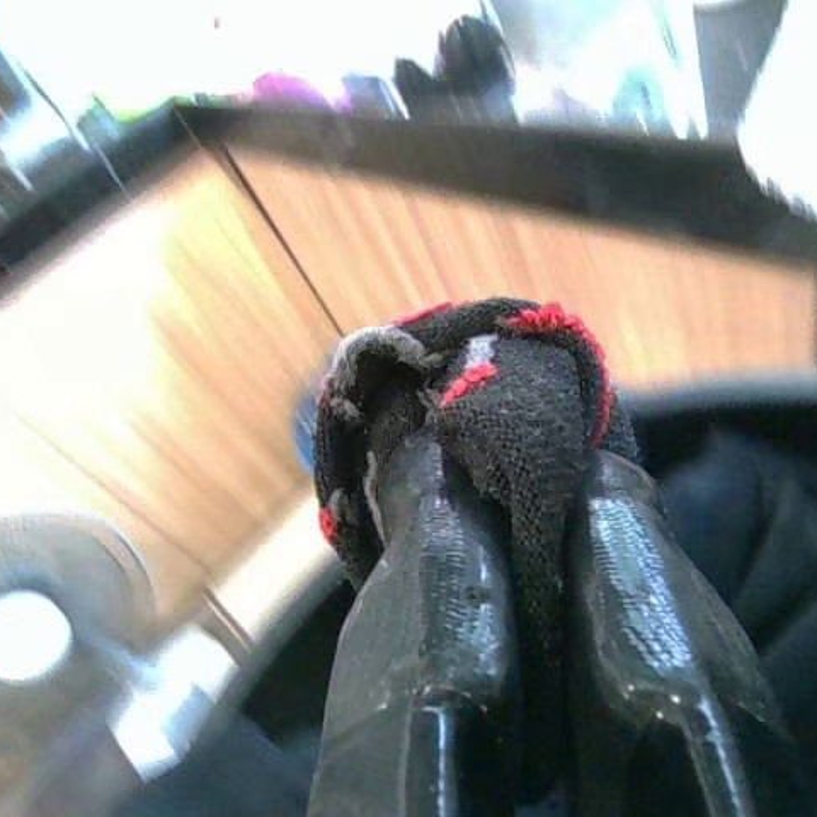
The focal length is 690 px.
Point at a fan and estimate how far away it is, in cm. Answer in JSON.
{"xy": [24, 608], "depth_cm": 86.9}
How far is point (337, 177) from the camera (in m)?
0.886
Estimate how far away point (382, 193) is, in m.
0.859
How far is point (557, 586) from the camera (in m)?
0.070
